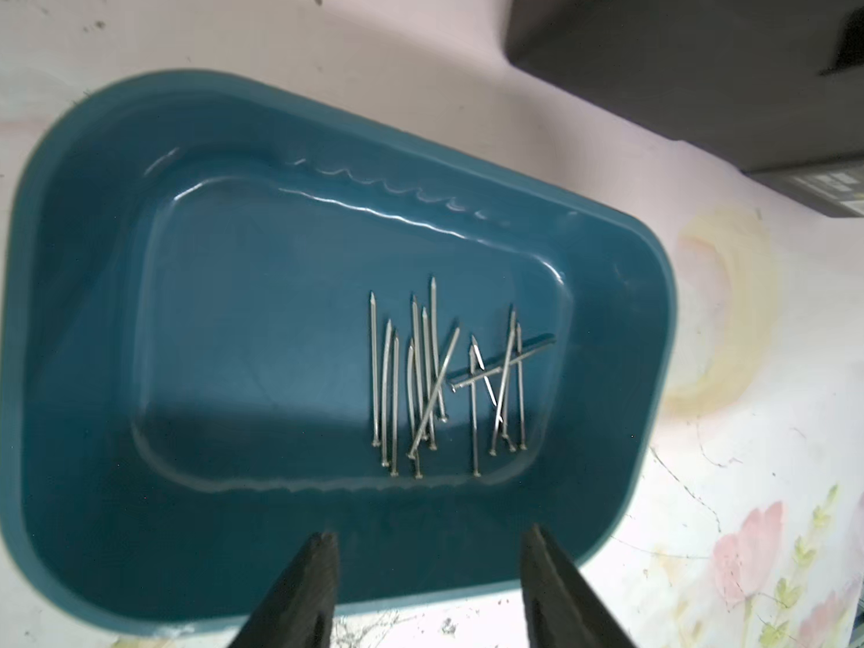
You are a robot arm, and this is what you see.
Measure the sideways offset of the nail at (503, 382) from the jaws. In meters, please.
0.044 m to the right
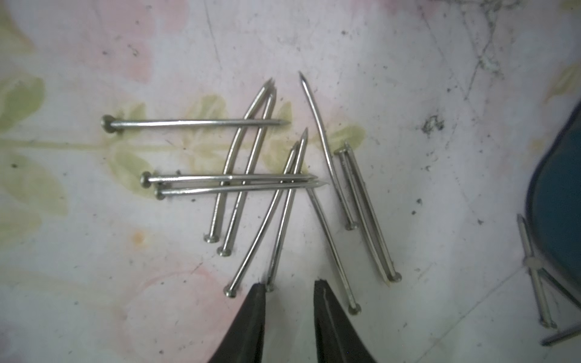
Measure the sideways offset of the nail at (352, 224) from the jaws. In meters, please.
0.032 m to the right
